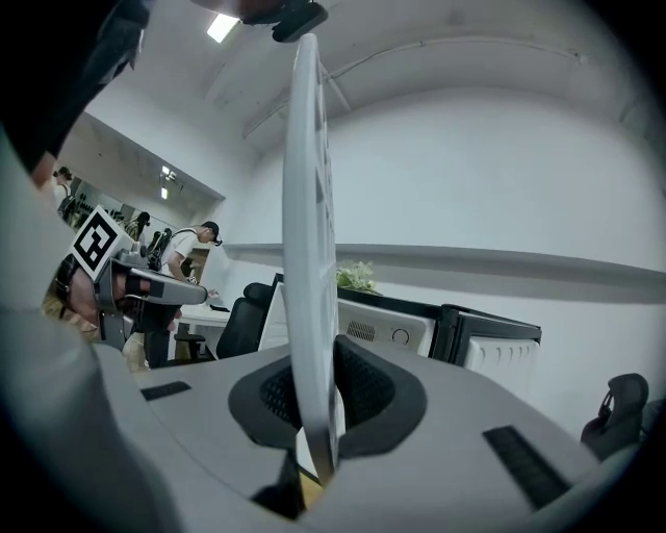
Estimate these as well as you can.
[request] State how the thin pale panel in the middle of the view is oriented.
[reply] It is upright, seen nearly edge-on.
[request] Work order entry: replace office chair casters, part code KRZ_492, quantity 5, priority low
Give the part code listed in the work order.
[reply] KRZ_492
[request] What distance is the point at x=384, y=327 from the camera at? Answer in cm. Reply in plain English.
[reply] Depth: 41.8 cm.
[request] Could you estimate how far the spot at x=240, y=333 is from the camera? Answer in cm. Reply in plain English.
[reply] Somewhere near 103.4 cm.
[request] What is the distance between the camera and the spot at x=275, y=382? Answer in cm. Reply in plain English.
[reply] The depth is 6.4 cm.
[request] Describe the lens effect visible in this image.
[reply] Strong fisheye distortion with dark corners
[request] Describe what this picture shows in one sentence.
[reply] A fisheye view from a gripper shows a thin, pale panel with openings in front of a grey surface, with people, dark chairs and a green plant in a white-walled room behind.
